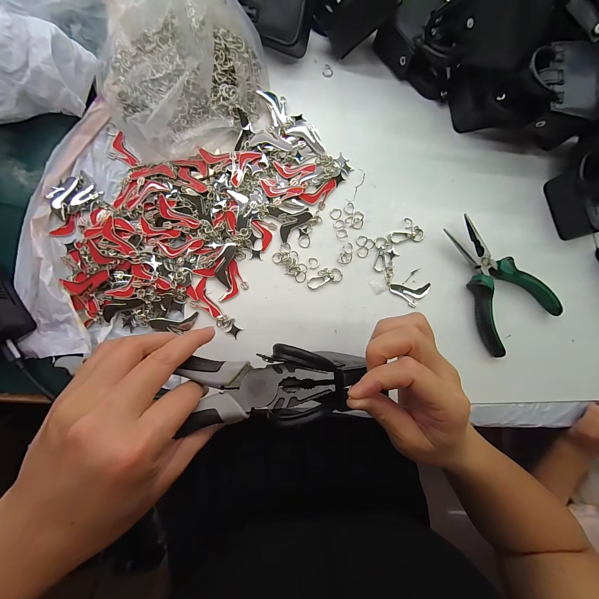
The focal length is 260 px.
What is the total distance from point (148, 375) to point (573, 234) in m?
0.454

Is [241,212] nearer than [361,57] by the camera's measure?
Yes

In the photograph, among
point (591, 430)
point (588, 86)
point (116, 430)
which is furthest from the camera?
point (591, 430)

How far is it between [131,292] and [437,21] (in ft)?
1.415

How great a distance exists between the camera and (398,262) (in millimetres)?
295

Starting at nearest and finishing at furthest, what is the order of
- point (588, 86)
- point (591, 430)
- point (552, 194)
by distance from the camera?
point (588, 86), point (591, 430), point (552, 194)

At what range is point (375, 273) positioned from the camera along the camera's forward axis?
0.960 feet

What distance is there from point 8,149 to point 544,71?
1.787ft

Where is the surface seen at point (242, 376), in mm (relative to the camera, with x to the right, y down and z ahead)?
(-40, 53, 179)

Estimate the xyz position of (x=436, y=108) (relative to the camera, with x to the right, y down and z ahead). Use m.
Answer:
(0.168, -0.233, 0.314)

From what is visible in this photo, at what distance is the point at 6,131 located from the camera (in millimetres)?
261

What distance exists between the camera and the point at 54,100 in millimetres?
244

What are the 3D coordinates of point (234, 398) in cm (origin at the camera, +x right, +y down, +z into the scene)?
(-4.3, 6.6, 17.1)

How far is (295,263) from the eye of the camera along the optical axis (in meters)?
0.283

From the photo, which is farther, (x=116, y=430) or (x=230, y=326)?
(x=230, y=326)

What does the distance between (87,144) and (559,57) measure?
1.575 ft

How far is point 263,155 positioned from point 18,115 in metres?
0.243

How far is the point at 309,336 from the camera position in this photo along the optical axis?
11.08 inches

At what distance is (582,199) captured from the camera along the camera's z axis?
28.3 cm

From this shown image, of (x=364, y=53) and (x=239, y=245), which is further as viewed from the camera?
(x=364, y=53)

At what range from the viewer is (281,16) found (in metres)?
0.261

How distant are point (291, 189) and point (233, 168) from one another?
0.066 m

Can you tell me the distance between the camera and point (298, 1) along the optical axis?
251mm
